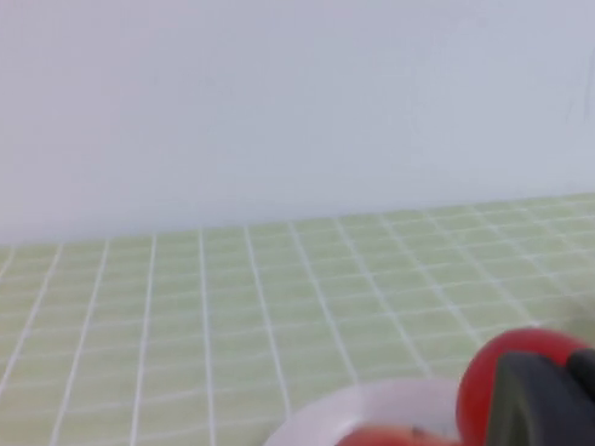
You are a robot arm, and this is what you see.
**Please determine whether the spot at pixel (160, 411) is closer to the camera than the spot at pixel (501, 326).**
yes

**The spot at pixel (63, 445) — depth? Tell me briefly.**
It's 43.1 centimetres away.

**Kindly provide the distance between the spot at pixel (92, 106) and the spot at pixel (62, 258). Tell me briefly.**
They're about 15.4 centimetres apart.

